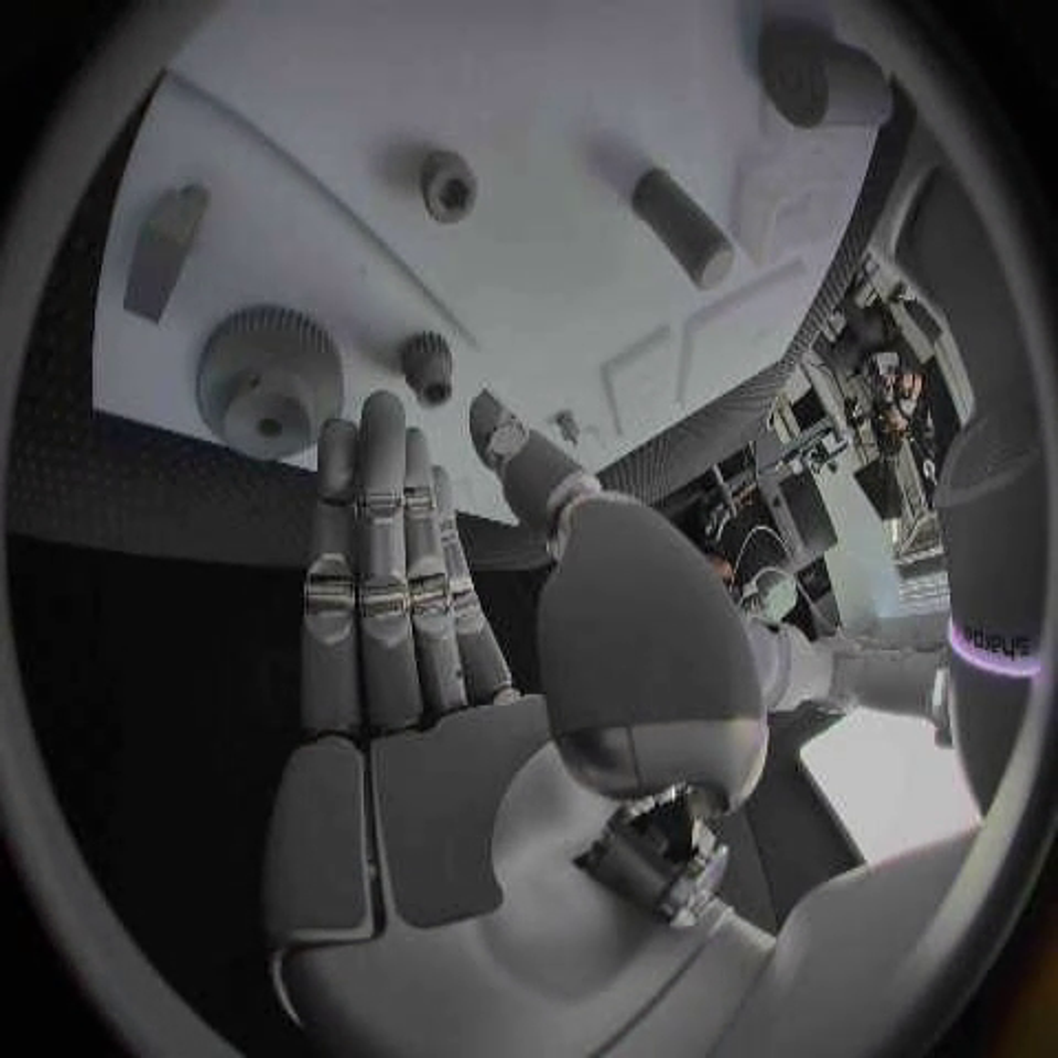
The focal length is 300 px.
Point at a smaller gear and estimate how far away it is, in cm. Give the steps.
Position in the image: (428, 360)
Edges: (426, 331), (426, 404)
Span in pixels = 404 - 331 = 73 px
Physical span ≈ 2.6 cm
Depth = focal length · physical span / span in pixels = 300 · 2.6 / 73 = 10.7 cm
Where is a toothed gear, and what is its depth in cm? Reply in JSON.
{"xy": [265, 391], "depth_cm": 7.1}
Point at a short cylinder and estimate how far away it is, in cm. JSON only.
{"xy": [682, 228], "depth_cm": 6.6}
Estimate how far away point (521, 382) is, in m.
0.17
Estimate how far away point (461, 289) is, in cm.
9.7
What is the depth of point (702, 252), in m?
0.06
